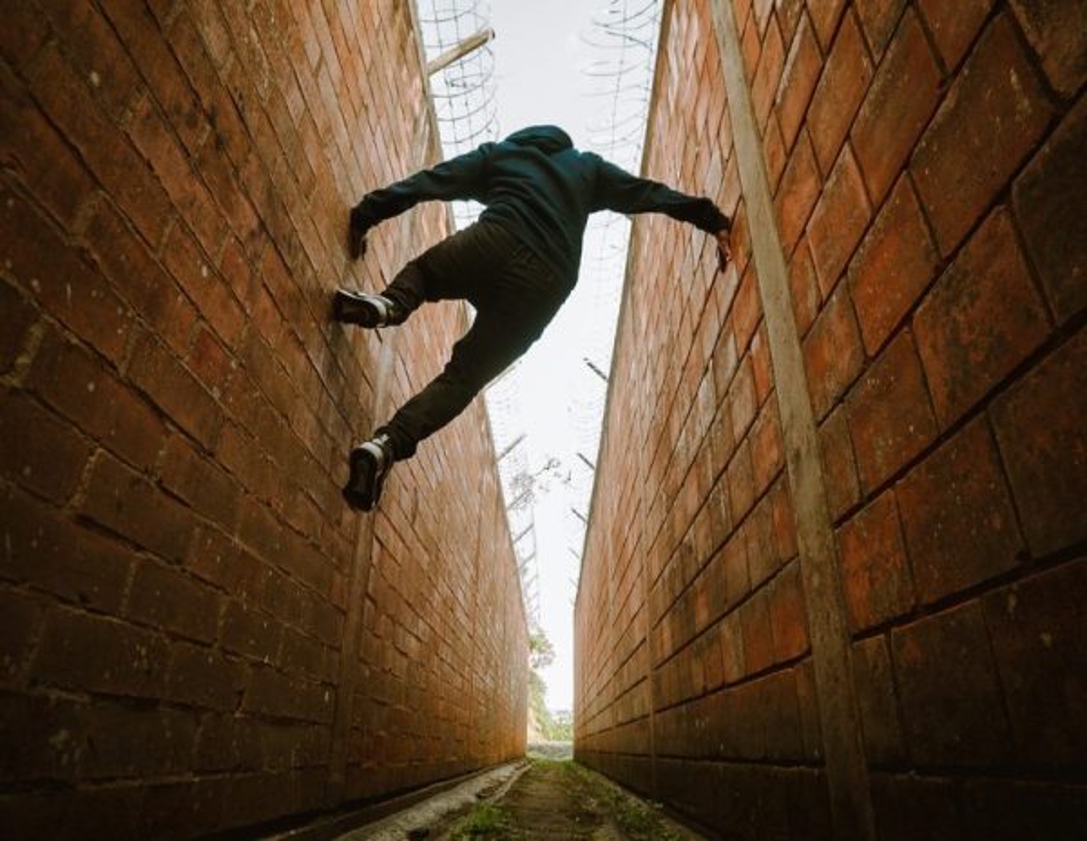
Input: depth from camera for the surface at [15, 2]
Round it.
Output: 1.2 meters
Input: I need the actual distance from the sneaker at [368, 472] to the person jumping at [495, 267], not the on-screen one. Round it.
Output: 0.8 meters
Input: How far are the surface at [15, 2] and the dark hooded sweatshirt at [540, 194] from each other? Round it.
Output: 1.7 meters
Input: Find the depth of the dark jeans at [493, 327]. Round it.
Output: 2.7 meters
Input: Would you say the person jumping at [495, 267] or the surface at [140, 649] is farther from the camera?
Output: The person jumping at [495, 267]
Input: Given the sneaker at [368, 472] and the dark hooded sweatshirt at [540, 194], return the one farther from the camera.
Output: The dark hooded sweatshirt
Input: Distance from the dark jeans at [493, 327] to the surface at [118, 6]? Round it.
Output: 1.5 meters
